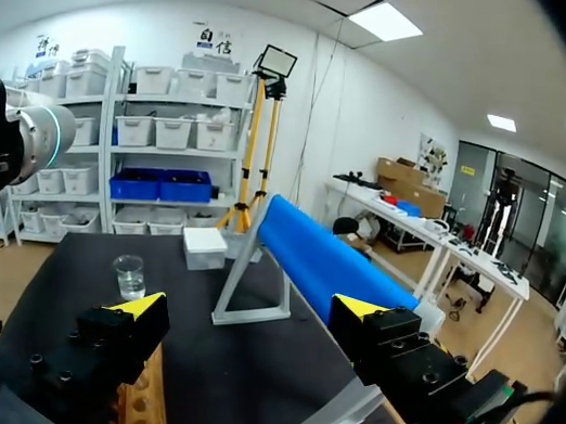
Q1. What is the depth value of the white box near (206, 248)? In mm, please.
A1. 571 millimeters

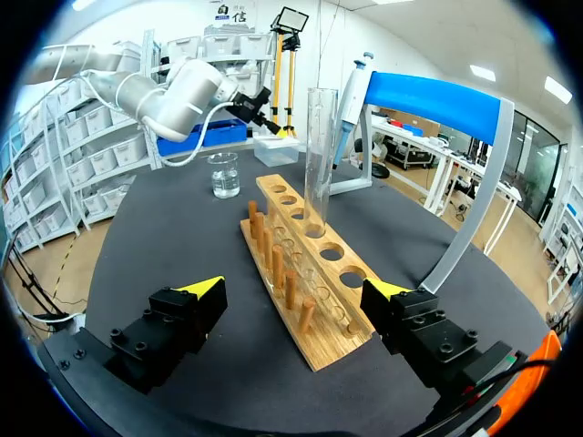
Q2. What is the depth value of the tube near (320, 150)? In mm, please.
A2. 128 millimeters

